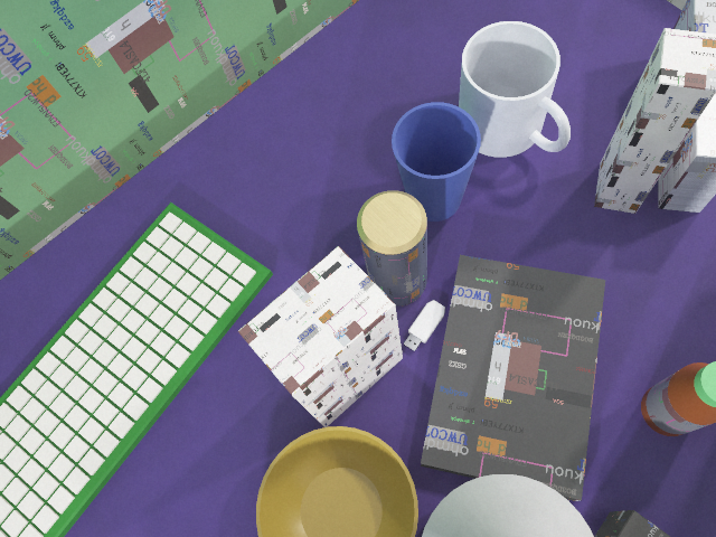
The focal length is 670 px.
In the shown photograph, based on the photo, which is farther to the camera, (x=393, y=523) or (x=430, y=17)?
(x=430, y=17)

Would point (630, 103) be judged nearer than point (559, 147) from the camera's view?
Yes

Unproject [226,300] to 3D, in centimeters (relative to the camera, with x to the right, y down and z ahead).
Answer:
(-12.2, 3.0, 62.2)

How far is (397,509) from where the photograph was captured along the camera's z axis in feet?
1.778

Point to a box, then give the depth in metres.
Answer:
(658,118), 0.492 metres

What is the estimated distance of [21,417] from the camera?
60.0 cm

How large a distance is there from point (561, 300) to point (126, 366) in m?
0.389

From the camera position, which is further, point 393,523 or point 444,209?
point 444,209

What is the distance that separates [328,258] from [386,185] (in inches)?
8.44

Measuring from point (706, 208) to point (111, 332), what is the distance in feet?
1.850

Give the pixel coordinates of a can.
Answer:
[395,244]

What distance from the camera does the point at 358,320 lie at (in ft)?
1.483

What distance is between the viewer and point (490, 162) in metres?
0.662

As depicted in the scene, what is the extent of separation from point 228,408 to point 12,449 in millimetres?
192

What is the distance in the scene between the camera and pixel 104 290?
0.634m

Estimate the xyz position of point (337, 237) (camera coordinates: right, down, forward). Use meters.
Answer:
(-0.020, -0.030, 0.649)

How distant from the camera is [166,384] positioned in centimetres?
59.8

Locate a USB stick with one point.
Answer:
(424, 324)

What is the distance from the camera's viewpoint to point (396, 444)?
574mm

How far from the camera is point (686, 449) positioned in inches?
21.69
